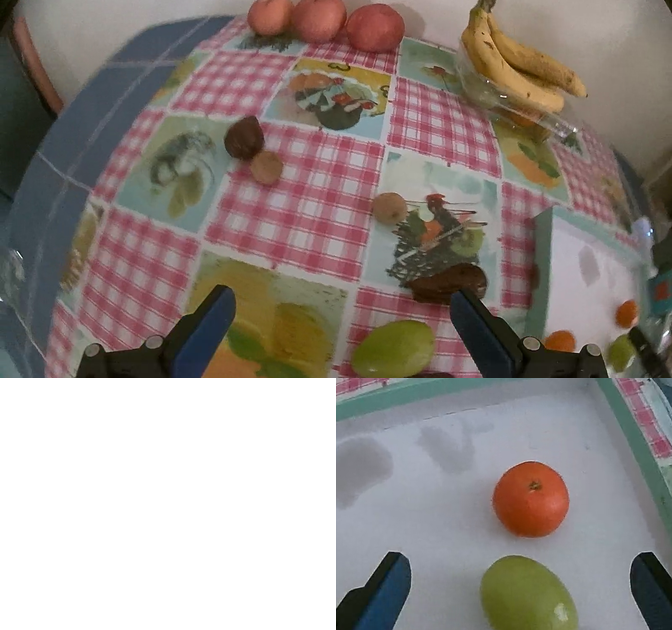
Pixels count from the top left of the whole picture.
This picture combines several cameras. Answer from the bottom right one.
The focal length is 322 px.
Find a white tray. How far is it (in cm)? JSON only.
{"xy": [415, 508], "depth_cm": 17.9}
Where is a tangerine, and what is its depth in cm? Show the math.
Pixel: (530, 498)
Edges: (499, 478), (563, 521)
Size in pixels = √((563 − 499)² + (521 − 478)²) = 77 px
Actual size ≈ 3.8 cm
Distance from the camera = focal length × actual size ÷ size in pixels = 322 × 3.8 ÷ 77 = 15.9 cm
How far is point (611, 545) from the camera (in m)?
0.173
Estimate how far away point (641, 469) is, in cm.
18.0
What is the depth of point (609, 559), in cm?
16.9
